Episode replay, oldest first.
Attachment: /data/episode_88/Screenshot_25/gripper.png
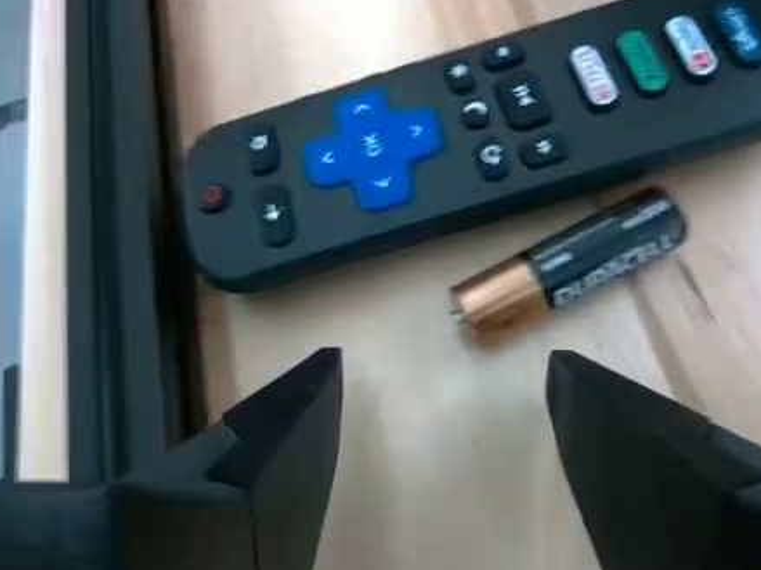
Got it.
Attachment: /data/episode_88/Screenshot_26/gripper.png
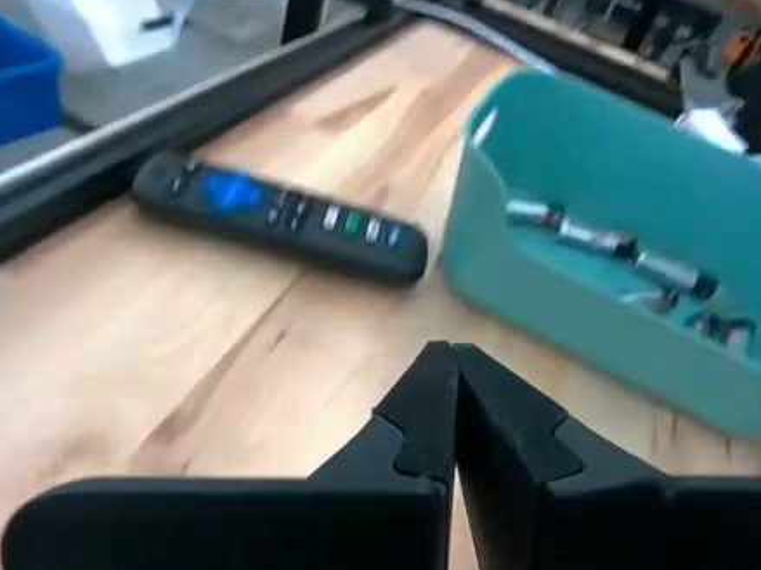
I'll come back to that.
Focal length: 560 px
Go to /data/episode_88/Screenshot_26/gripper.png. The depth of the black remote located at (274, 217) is 25.6 cm.
